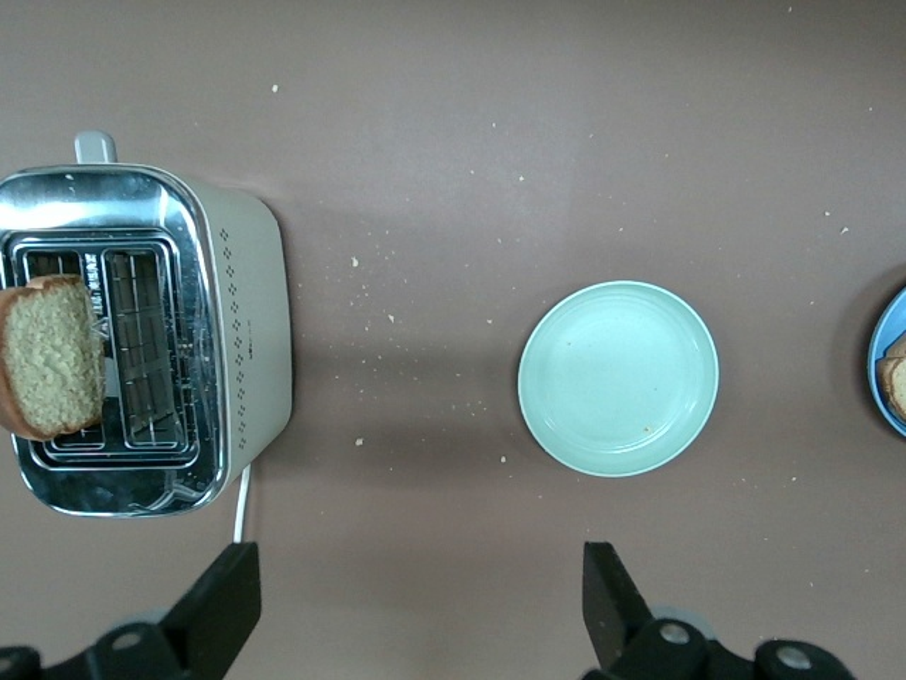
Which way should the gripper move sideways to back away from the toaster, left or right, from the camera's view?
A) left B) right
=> B
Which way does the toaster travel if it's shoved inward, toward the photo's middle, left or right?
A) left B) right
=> B
